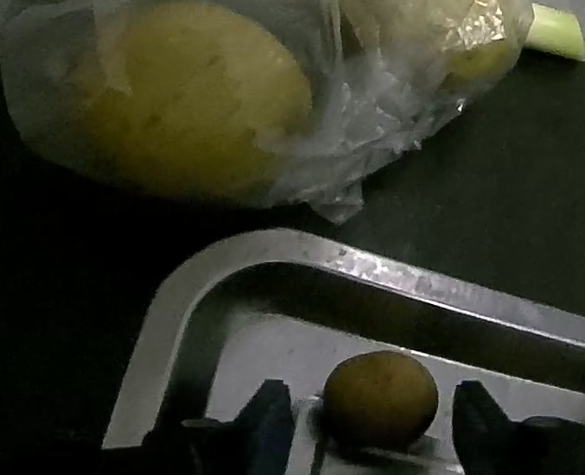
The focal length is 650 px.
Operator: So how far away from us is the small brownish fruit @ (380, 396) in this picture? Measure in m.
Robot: 0.153 metres
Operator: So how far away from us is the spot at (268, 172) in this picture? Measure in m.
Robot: 0.183 metres
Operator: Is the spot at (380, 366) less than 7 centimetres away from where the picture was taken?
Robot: No
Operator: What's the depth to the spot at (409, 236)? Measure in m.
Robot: 0.212 metres
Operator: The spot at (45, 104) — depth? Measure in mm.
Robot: 178 millimetres
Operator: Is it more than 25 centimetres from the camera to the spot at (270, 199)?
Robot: No
